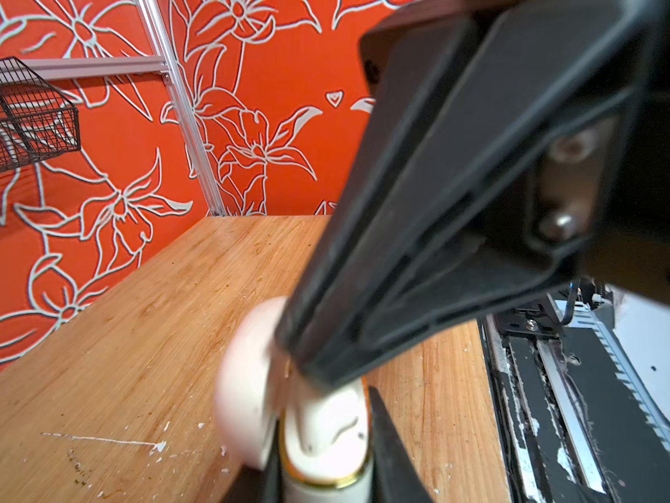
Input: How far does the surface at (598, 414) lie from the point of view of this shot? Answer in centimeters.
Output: 28.4 cm
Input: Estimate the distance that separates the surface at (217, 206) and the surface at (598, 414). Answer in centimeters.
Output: 94.5 cm
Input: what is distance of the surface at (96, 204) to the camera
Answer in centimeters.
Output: 57.7 cm
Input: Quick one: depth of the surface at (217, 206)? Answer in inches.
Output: 36.0 in
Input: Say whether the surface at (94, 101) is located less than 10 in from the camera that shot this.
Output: nope
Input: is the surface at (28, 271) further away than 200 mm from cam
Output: yep
